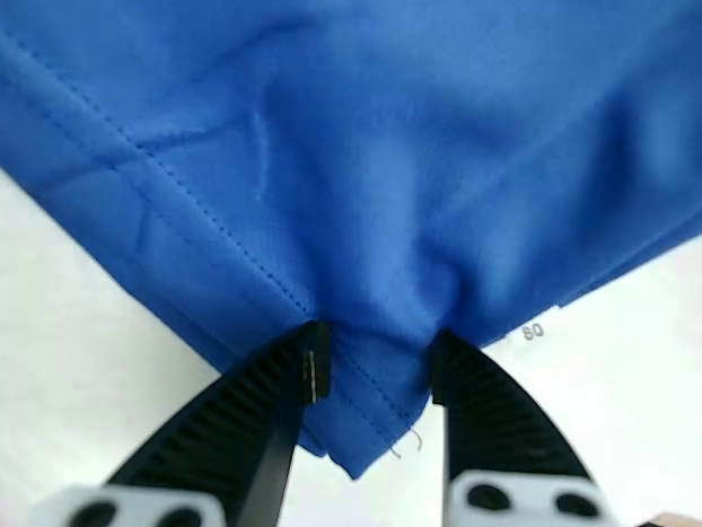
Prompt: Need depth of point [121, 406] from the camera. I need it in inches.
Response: 5.4in.

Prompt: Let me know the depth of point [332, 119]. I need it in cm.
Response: 11.0cm.

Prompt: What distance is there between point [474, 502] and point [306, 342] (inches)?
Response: 2.2in.

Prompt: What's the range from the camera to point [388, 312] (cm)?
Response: 12.4cm.

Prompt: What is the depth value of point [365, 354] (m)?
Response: 0.130m.

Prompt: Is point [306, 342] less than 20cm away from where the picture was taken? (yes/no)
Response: Yes.

